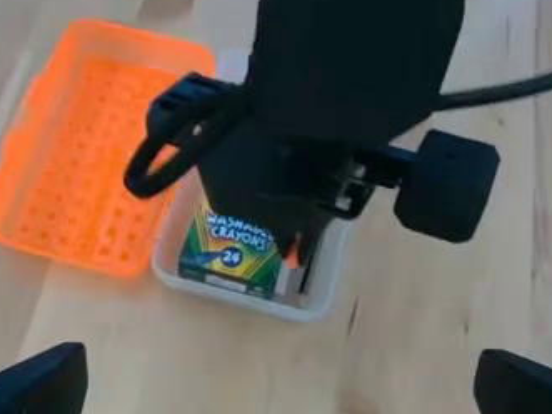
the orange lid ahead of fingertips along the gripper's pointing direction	14.1 inches
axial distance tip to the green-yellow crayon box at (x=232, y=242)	10.9 inches
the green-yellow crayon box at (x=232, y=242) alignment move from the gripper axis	0.5 inches left / 2.0 inches down
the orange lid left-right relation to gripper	Left
